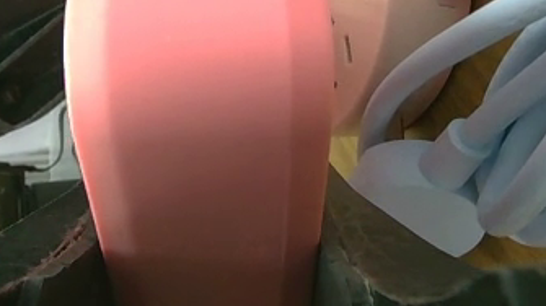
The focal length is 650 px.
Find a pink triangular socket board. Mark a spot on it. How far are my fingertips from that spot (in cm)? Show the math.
Where the fingertips would meet: at (220, 149), depth ~ 14.9 cm
Pink triangular socket board: at (201, 46), depth ~ 7.4 cm
Forward = object depth - fingertip depth = 7.4 - 14.9 = -7.5 cm
Right of the fingertips ~ 0.0 cm
Down from the fingertips ~ -2.2 cm
Total distance = sqrt(forward**2 + right**2 + down**2) = sqrt((-7.5)**2 + 0.0**2 + (-2.2)**2) = 7.8 cm
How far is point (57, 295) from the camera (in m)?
0.072
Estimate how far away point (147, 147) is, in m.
0.077
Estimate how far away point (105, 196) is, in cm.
8.1
